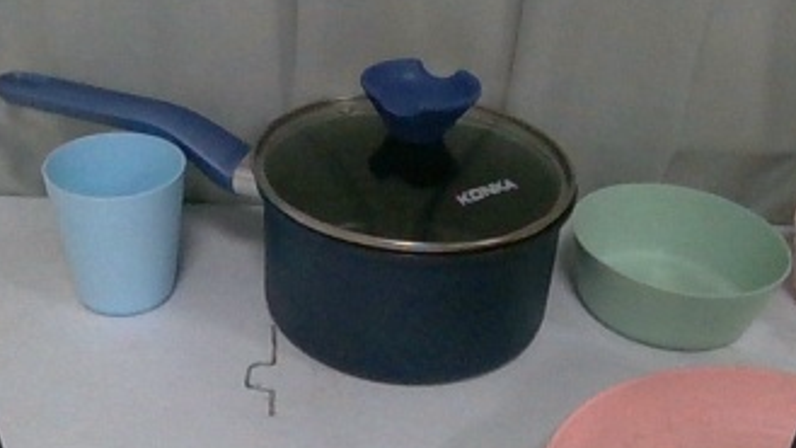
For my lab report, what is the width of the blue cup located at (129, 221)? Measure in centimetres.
6.4 centimetres
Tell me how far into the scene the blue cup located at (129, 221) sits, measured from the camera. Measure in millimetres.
506 millimetres
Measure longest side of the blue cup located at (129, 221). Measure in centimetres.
10.2 centimetres
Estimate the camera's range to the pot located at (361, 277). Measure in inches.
18.3 inches
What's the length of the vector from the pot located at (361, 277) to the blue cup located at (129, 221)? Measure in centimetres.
12.8 centimetres
